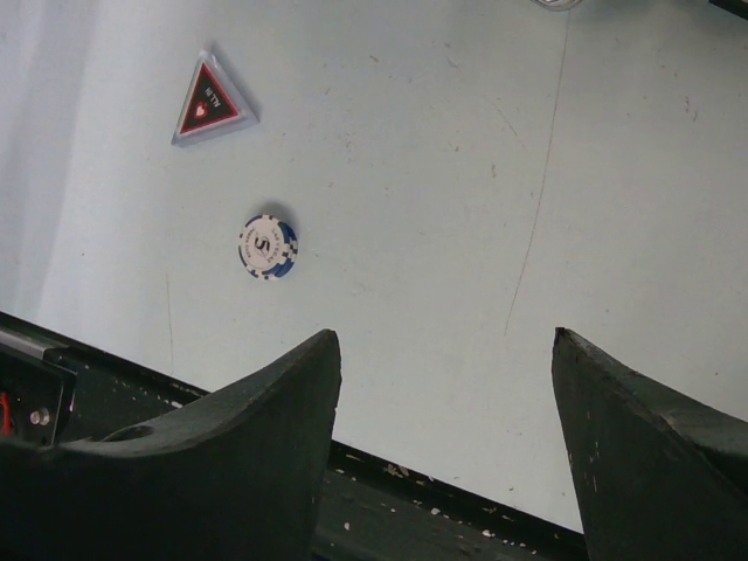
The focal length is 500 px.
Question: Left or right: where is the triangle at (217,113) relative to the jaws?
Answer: left

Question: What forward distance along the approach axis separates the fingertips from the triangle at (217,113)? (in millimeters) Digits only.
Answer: 231

